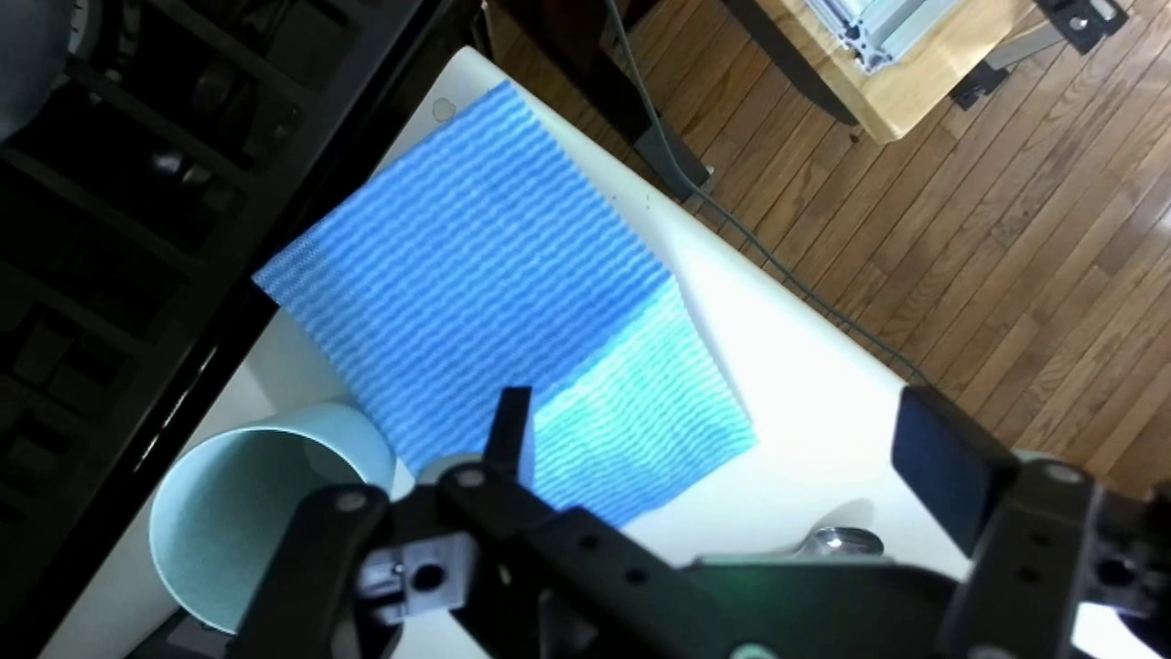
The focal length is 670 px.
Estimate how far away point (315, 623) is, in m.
0.083
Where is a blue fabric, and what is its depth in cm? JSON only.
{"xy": [473, 285], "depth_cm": 33.8}
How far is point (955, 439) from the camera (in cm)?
13.5
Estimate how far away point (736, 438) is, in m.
0.403
